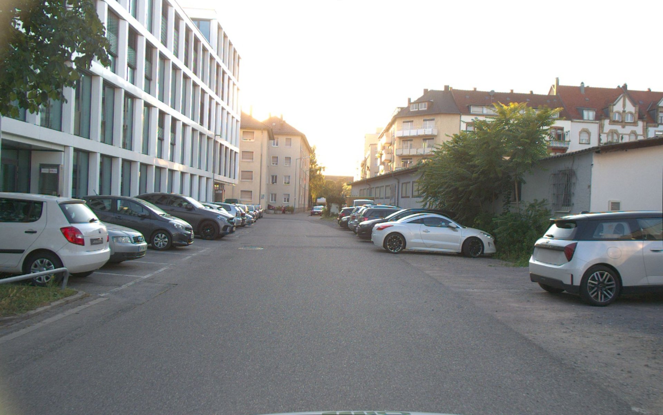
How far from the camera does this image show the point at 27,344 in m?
5.94

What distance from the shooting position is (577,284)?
8.97 metres

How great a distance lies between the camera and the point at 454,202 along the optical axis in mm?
24070

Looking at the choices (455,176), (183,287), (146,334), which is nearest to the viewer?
(146,334)

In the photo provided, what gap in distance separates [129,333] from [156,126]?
29.8 metres

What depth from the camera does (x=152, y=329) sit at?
6686mm

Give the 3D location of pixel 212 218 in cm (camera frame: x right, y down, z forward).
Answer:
(-513, 56, 2293)

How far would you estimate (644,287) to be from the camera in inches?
355

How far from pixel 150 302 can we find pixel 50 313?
5.16 feet

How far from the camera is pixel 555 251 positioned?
9611 millimetres

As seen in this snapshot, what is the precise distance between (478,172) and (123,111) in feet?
60.7

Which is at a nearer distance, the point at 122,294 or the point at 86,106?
the point at 122,294

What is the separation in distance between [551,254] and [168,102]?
31.8m

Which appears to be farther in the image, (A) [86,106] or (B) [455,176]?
(A) [86,106]

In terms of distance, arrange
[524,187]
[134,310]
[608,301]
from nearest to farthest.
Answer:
[134,310] → [608,301] → [524,187]

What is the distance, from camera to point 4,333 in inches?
244

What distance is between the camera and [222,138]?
54.6 meters

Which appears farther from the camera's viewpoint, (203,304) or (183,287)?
(183,287)

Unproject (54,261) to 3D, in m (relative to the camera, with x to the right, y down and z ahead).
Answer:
(-4.76, 0.93, 9.41)

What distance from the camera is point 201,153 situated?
47621 mm

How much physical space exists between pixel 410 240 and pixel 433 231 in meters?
0.83

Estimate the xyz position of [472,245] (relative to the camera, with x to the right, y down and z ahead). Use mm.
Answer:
(4513, 1308, 18612)

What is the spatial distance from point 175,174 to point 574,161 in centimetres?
2934
